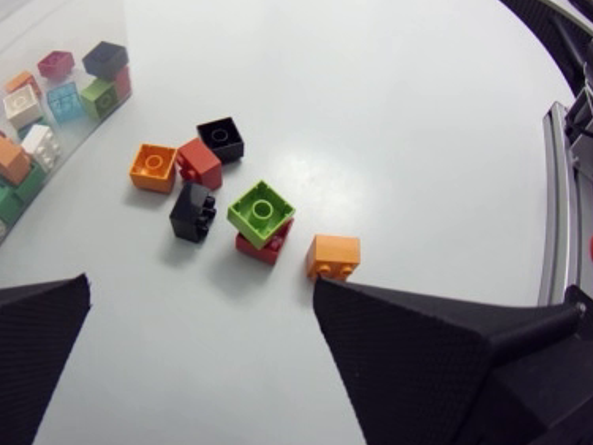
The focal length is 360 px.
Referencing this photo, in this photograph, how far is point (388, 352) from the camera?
7.5 centimetres

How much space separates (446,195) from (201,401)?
10.45 inches

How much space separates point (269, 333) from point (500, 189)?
0.895 ft

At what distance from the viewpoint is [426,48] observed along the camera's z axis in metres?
0.43

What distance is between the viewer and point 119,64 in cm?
27.5

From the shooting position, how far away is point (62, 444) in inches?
6.78

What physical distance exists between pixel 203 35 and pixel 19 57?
0.26 meters

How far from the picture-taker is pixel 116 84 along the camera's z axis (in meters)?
0.29

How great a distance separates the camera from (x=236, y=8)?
0.42 m

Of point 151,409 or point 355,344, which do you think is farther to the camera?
point 151,409

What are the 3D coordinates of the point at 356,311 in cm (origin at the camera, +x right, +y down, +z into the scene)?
(1.6, 2.2, 8.7)

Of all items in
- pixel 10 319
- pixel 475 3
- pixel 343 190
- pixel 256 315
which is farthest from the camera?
pixel 475 3

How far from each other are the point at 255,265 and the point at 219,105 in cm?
16.4

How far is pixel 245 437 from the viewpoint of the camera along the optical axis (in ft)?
0.67

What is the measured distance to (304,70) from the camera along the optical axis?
1.205 ft

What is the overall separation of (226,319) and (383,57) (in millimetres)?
349

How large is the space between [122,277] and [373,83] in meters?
0.32

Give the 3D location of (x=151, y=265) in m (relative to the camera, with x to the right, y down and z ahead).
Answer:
(-0.105, 0.033, 0.245)

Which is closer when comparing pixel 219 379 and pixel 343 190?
pixel 219 379

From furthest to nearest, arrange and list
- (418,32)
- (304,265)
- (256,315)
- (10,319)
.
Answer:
1. (418,32)
2. (304,265)
3. (256,315)
4. (10,319)

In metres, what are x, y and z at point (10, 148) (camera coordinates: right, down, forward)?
(-0.205, -0.053, 0.195)

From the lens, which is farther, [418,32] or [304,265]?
[418,32]

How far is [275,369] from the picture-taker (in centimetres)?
22.8
